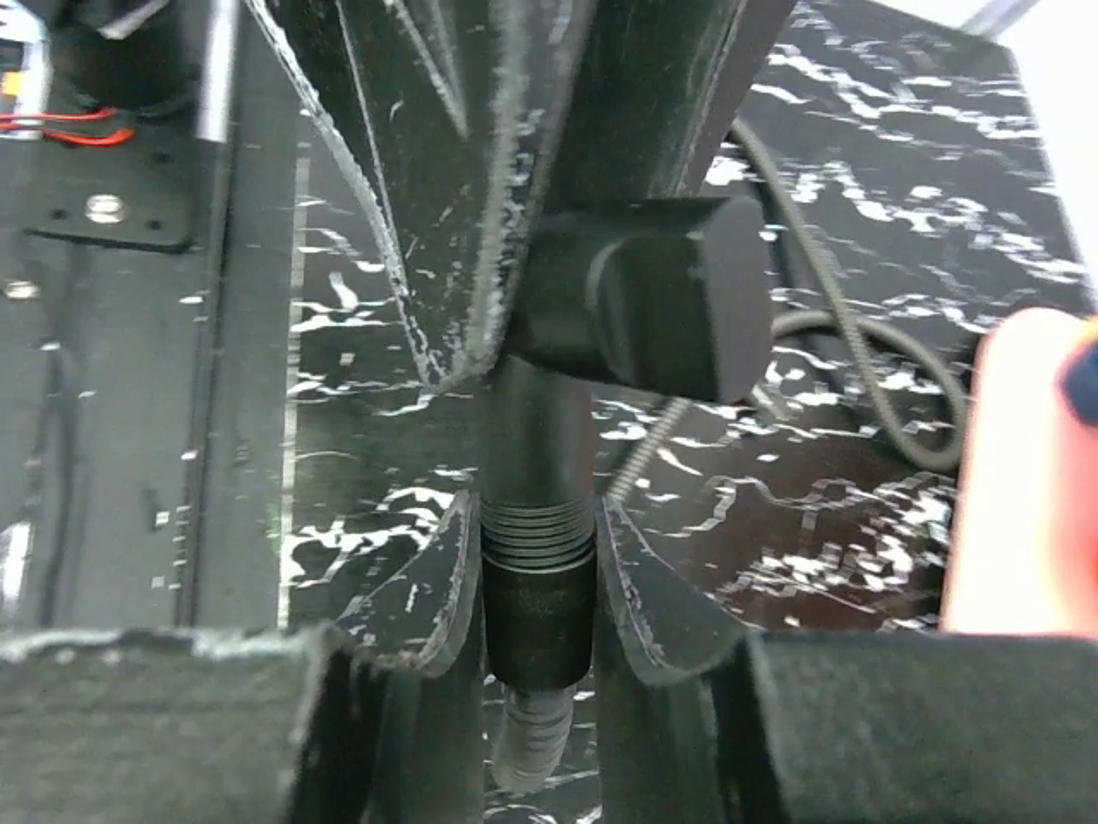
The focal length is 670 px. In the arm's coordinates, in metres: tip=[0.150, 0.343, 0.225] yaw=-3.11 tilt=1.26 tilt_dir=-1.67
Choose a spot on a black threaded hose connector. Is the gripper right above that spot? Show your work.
Black threaded hose connector: pixel (537, 594)
Where the gripper would land: (547, 506)
Gap right in the image ≈ -0.013 m
Gap up in the image ≈ -0.023 m
Image right, in the arm's axes = (cos(yaw), sin(yaw)) = (cos(-3.11), sin(-3.11)) = (-1.000, -0.032)
Image up, in the arm's axes = (-sin(yaw), cos(yaw)) = (0.032, -1.000)
Move = gap right × image right + gap up × image up = -0.013 × (-1.000, -0.032) + (-0.023) × (0.032, -1.000) = (0.012, 0.023) m
Target = tip + move = (0.150, 0.343) + (0.012, 0.023) = (0.162, 0.366) m
Distance to move = √(0.012² + 0.023²) = 0.026 m
Lined up (within 0.02 m)? 0.026 ≥ 0.02, so no
